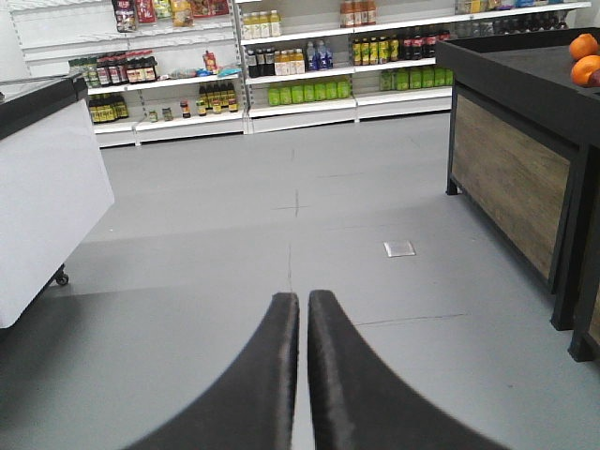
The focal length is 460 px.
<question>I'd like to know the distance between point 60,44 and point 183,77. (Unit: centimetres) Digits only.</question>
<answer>112</answer>
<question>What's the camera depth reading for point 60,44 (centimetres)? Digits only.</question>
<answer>398</answer>
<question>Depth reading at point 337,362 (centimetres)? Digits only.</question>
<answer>8</answer>
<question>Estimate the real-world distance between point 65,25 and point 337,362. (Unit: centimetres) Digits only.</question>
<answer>459</answer>
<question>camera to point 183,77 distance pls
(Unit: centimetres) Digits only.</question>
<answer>385</answer>
